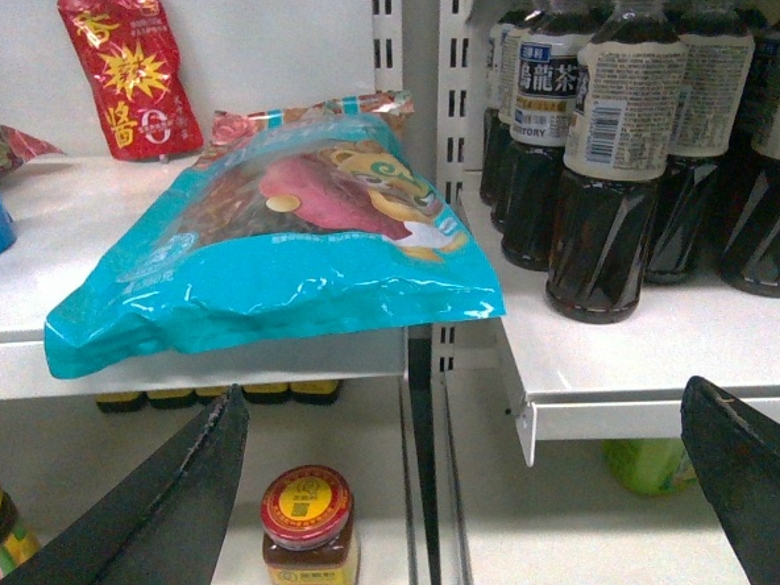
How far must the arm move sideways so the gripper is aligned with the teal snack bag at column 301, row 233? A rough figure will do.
It comes to 6 cm left.
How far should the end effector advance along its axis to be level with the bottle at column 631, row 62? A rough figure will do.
It's 23 cm.
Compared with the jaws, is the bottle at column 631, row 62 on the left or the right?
I'd say right.
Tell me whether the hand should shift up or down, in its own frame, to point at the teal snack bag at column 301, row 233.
You'd move down.
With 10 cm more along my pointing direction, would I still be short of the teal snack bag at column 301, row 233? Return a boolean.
True
